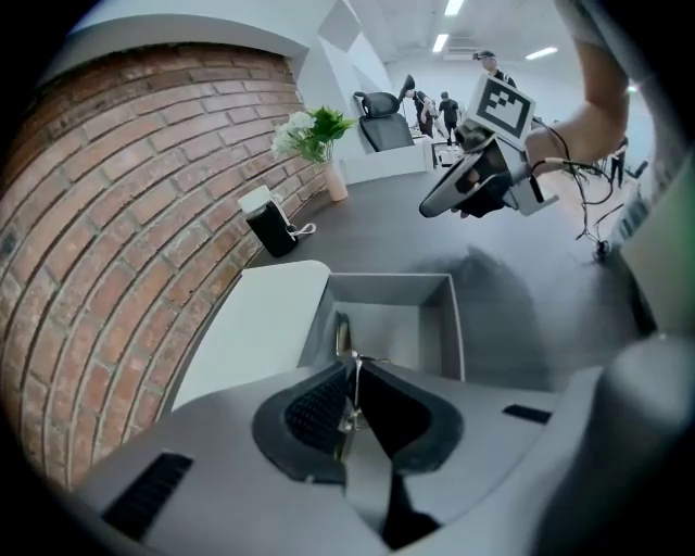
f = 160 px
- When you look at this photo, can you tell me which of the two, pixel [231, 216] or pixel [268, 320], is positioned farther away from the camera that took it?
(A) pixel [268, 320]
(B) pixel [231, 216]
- (B) pixel [231, 216]
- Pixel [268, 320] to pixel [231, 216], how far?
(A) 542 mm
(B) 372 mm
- (B) 372 mm
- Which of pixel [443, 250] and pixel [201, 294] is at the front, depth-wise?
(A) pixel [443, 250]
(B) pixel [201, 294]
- (A) pixel [443, 250]
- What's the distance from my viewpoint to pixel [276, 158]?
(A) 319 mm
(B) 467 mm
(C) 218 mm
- (B) 467 mm
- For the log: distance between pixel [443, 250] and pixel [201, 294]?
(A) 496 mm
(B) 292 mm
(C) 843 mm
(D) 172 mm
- (A) 496 mm
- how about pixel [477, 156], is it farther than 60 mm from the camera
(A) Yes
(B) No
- (A) Yes
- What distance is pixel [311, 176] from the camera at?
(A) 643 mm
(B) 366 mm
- (A) 643 mm
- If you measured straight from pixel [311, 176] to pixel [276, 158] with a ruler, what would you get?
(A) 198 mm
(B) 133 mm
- (A) 198 mm
